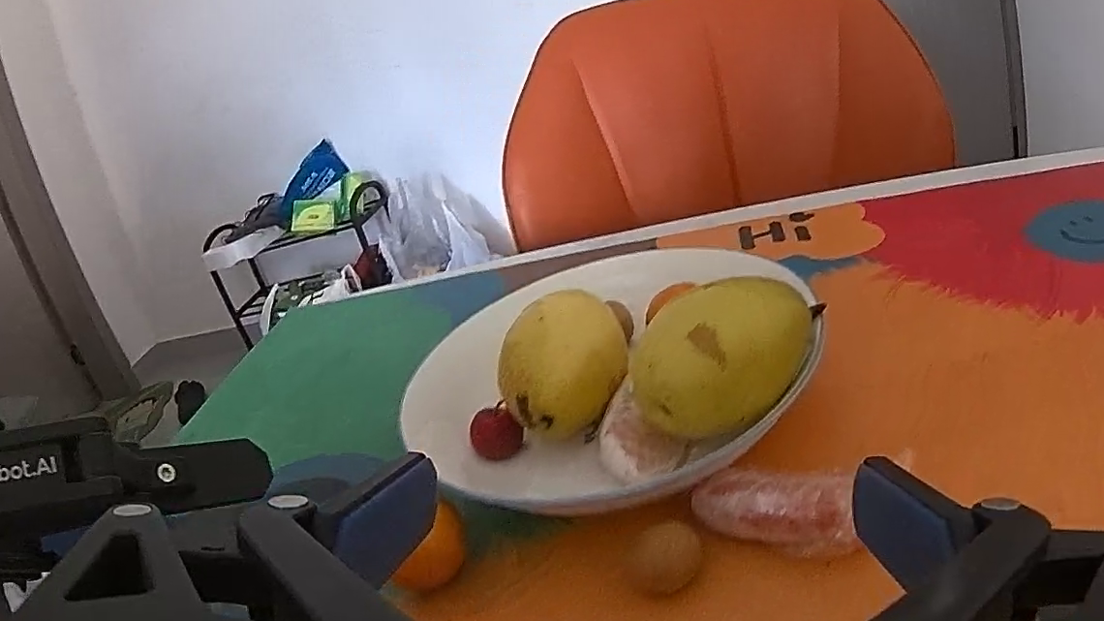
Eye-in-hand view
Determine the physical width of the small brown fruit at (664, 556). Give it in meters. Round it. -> Looks like 0.03 meters.
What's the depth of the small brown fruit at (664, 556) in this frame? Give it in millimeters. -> About 240 millimeters.
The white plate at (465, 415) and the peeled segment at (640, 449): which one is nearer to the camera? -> Going with the peeled segment.
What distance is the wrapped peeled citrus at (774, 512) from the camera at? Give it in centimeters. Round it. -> It's 24 centimeters away.
